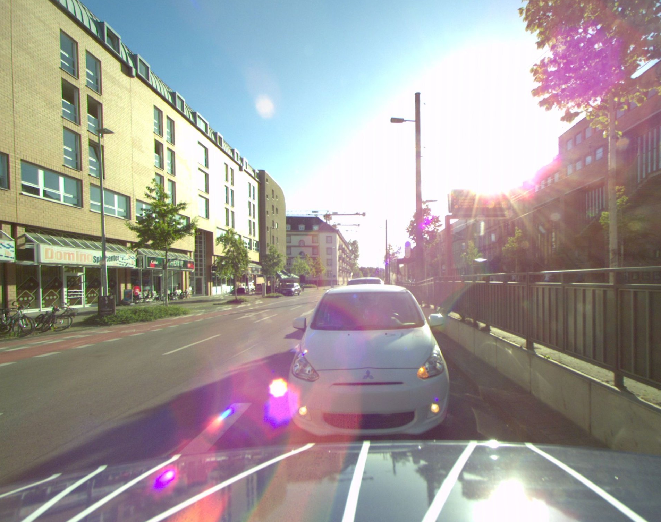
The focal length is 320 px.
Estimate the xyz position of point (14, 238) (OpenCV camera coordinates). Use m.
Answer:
(-15.54, -1.03, 17.98)

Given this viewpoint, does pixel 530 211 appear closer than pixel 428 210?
No

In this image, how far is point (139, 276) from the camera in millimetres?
27257

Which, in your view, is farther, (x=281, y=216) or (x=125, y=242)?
(x=281, y=216)

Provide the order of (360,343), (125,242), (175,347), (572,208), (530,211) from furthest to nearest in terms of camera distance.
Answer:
(530,211) → (572,208) → (125,242) → (175,347) → (360,343)

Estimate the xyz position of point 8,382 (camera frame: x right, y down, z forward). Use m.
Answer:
(-5.95, 2.31, 6.56)

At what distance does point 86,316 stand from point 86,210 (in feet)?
23.0

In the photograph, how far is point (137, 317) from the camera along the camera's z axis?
16180 mm

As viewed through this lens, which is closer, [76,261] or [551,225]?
[76,261]

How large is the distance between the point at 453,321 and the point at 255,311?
14.6m

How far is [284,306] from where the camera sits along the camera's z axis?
76.0 ft

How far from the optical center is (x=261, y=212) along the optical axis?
53908 millimetres

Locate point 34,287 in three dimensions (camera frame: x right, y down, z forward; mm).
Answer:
(-15946, 1552, 19382)

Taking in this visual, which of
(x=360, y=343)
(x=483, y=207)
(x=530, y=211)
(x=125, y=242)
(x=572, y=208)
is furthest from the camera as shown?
(x=530, y=211)

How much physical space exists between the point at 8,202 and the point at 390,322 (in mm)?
21077

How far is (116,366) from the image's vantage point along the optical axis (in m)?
7.33

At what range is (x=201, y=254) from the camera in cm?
3805

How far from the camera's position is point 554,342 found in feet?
10.1

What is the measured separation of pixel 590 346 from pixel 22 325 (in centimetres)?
1623

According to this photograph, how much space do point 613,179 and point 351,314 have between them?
394 cm

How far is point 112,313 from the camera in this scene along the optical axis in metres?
15.4

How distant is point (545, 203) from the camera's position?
4575cm

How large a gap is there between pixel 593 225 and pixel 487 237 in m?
32.0
